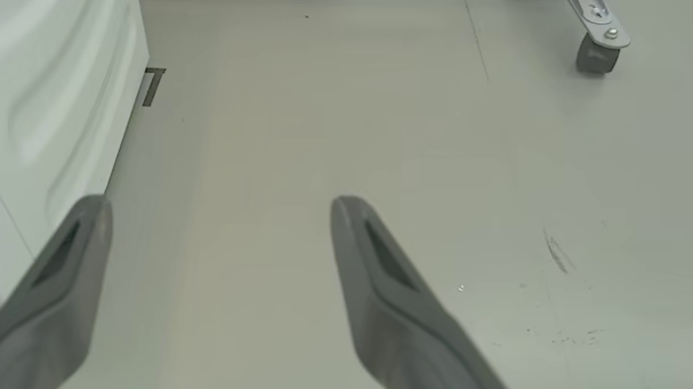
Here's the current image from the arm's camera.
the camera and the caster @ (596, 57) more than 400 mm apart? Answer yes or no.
yes
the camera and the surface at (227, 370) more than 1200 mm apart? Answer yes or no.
no
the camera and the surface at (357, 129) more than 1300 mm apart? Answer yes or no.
no
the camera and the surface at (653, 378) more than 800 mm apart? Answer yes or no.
no
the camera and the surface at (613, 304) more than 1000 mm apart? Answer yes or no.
no
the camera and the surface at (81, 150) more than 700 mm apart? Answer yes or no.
no
